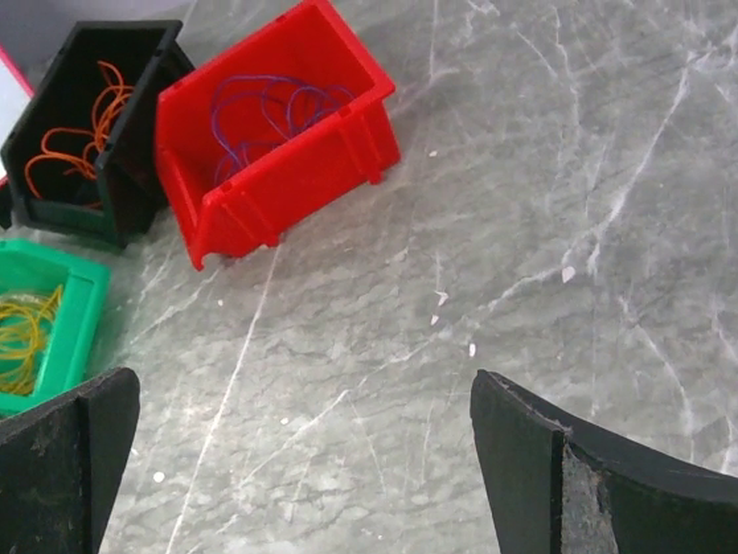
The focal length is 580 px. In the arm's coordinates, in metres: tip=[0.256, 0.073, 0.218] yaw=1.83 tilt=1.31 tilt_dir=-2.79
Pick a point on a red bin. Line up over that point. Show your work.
Red bin: at (234, 214)
Spot straight below the gripper: (436, 491)
Gap right in the picture ≈ -0.112 m
Gap up in the picture ≈ 0.176 m
Picture right, in the arm's axes = (cos(yaw), sin(yaw)) = (cos(1.83), sin(1.83)) = (-0.256, 0.967)
Picture up, in the arm's axes = (-sin(yaw), cos(yaw)) = (-0.967, -0.256)
Move = gap right × picture right + gap up × picture up = -0.112 × (-0.256, 0.967) + 0.176 × (-0.967, -0.256) = (-0.142, -0.153) m
New position = tip + move = (0.256, 0.073) + (-0.142, -0.153) = (0.114, -0.080) m
Distance to move = √((-0.142)² + (-0.153)²) = 0.209 m
Lined up before moving (within 0.02 m)? 0.209 ≥ 0.02, so no
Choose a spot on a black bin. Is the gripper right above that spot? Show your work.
Black bin: at (122, 198)
Spot straight below the gripper: (436, 491)
Gap right in the picture ≈ -0.219 m
Gap up in the picture ≈ 0.221 m
Picture right, in the arm's axes = (cos(yaw), sin(yaw)) = (cos(1.83), sin(1.83)) = (-0.256, 0.967)
Picture up, in the arm's axes = (-sin(yaw), cos(yaw)) = (-0.967, -0.256)
Move = gap right × picture right + gap up × picture up = -0.219 × (-0.256, 0.967) + 0.221 × (-0.967, -0.256) = (-0.158, -0.268) m
New position = tip + move = (0.256, 0.073) + (-0.158, -0.268) = (0.098, -0.195) m
Distance to move = √((-0.158)² + (-0.268)²) = 0.311 m
Lined up (within 0.02 m)? 0.311 ≥ 0.02, so no
